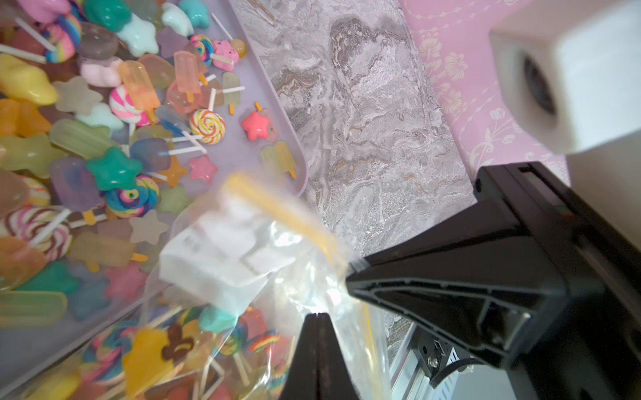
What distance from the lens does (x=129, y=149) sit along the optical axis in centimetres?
14.0

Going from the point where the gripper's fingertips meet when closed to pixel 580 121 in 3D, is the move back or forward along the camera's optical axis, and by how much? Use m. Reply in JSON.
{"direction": "back", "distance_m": 0.047}

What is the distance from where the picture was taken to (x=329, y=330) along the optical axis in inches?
3.21

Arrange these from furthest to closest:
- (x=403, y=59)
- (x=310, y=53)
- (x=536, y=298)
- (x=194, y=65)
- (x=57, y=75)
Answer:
(x=403, y=59) > (x=310, y=53) > (x=194, y=65) > (x=57, y=75) > (x=536, y=298)

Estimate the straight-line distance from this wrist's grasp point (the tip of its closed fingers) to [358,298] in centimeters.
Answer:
3.7

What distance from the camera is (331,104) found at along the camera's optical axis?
0.274 meters

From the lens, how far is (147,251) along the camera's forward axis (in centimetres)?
14.6

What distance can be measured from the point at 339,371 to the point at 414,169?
1.122 feet

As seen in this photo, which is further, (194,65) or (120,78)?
(194,65)

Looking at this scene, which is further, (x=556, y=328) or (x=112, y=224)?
(x=112, y=224)

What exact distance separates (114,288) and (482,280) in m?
0.191

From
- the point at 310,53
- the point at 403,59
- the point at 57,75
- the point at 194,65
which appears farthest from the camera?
the point at 403,59

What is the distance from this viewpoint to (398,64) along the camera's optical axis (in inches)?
14.96

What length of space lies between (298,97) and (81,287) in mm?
223

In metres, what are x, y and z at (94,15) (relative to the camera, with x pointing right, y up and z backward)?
(-0.128, 0.097, -0.128)

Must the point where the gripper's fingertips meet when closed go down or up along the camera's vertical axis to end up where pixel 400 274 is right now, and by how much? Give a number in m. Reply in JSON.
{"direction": "up", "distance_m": 0.017}

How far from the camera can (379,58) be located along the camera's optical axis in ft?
1.147

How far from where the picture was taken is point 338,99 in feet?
0.929

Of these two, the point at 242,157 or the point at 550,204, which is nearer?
the point at 550,204

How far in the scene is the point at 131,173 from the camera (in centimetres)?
13.2

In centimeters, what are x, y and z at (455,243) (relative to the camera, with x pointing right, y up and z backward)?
(6.0, -1.9, -9.8)

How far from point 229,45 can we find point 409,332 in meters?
0.360

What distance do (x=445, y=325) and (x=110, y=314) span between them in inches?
7.45

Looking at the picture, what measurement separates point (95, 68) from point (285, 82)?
5.98 inches

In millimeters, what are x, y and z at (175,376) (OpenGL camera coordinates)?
(-64, -76, -100)

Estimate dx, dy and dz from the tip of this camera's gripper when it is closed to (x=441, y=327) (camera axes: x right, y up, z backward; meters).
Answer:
(0.062, -0.011, -0.017)

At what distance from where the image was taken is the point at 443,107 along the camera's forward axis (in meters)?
0.506
